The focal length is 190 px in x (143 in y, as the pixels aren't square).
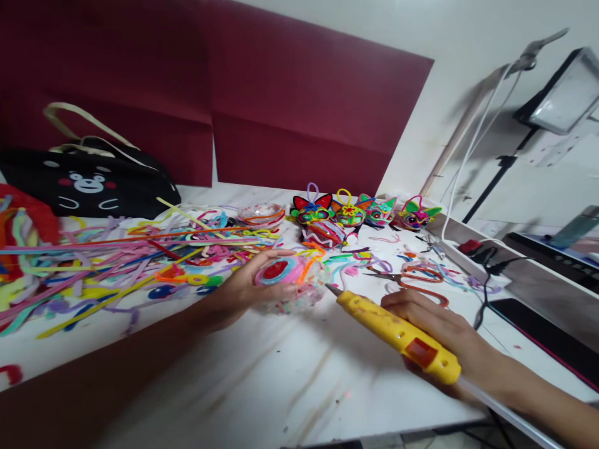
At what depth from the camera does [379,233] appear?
1.779 ft

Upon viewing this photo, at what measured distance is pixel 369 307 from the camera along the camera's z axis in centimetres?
16.0

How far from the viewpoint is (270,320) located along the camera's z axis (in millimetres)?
279

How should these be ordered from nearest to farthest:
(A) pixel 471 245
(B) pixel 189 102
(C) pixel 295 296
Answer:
(C) pixel 295 296
(A) pixel 471 245
(B) pixel 189 102

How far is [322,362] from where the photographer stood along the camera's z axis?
0.22 meters

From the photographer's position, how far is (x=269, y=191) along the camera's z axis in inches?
24.39

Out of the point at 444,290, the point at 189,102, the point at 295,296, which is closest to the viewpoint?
the point at 295,296

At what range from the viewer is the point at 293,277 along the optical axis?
0.23m

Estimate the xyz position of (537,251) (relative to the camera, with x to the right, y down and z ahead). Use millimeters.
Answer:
(1051, 158, 701)

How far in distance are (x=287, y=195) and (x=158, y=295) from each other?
0.43 metres

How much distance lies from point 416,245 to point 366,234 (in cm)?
14.3

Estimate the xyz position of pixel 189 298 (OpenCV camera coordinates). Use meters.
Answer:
(-0.154, 0.141, 0.307)

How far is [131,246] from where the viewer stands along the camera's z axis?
0.35 metres

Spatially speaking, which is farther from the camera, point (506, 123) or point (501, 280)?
point (506, 123)

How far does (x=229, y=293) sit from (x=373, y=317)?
0.487 ft

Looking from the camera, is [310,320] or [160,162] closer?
[310,320]

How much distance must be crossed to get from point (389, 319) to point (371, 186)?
56.6 cm

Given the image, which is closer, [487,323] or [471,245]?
[487,323]

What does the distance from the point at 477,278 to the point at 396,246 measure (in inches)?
7.46

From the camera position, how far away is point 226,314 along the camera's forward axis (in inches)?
8.46

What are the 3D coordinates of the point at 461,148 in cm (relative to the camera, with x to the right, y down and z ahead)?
(50.9, -31.6, 54.3)

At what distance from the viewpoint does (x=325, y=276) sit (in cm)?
24.0

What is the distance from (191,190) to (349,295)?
0.61 m
